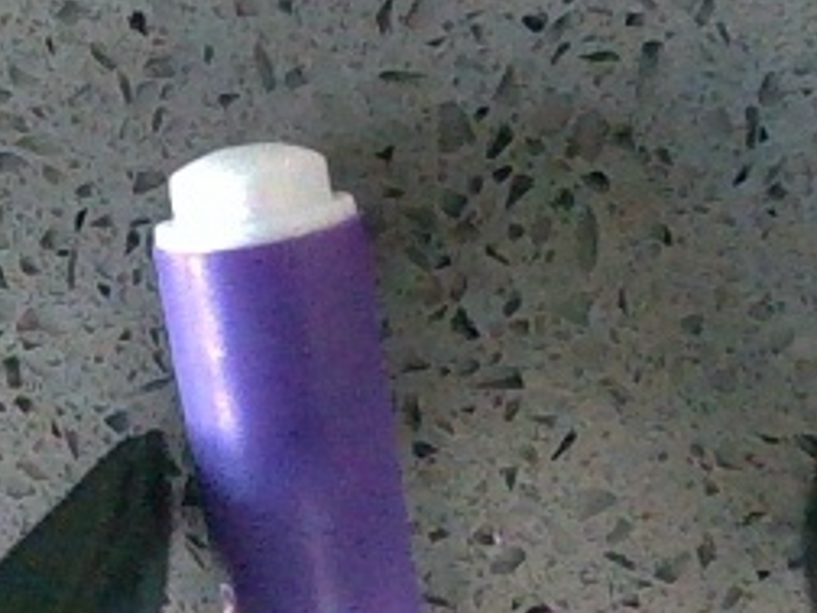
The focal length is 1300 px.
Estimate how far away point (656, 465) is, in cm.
10.2
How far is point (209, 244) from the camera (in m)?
0.090
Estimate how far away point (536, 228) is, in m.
0.100
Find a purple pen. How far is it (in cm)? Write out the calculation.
Location: (264, 248)
Opposite edges: (229, 582), (409, 552)
Apparent span = sqrt((409 - 229)^2 + (582 - 552)^2) = 182 px
True span ≈ 1.3 cm
Depth = focal length * true span / apparent span = 1300 * 1.3 / 182 = 9.3 cm
